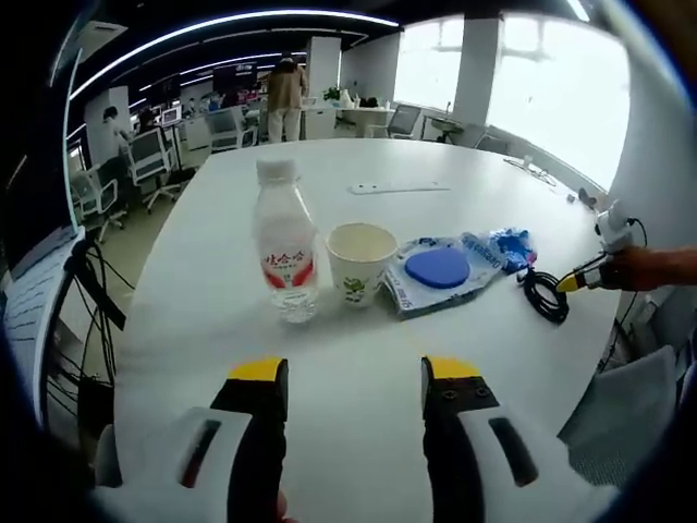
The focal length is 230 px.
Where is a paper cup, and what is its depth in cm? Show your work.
Location: (362, 250)
Opposite edges: (340, 292), (370, 225)
Apparent span = √((370 − 340)² + (292 − 225)²) = 73 px
Physical span ≈ 8.3 cm
Depth = focal length × physical span ÷ apparent span = 230 × 8.3 ÷ 73 = 26.2 cm
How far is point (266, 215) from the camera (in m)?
0.16
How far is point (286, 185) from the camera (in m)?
0.15
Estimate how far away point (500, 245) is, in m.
0.35
